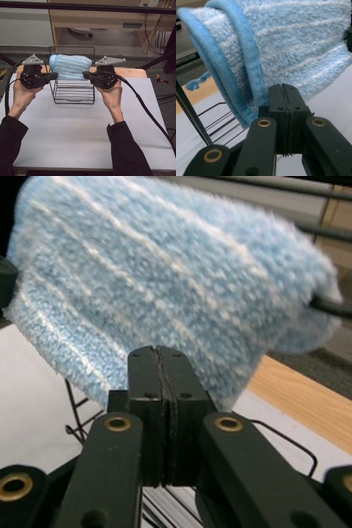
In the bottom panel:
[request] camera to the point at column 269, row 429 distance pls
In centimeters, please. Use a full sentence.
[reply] The point at column 269, row 429 sits 38.6 cm from the camera.
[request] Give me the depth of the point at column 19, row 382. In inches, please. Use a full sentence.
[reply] The point at column 19, row 382 lies at roughly 16.3 in from the camera.
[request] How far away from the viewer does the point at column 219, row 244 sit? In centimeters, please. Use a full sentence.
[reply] In camera coordinates, the point at column 219, row 244 has a depth of 11.7 cm.
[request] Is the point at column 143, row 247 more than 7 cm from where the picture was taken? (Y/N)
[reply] Y.
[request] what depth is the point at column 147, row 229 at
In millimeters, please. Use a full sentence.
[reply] Relative to the camera, the point at column 147, row 229 sits at a depth of 129 mm.
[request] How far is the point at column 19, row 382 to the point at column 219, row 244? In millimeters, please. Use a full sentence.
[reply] A straight line from the point at column 19, row 382 to the point at column 219, row 244 would be 386 mm long.
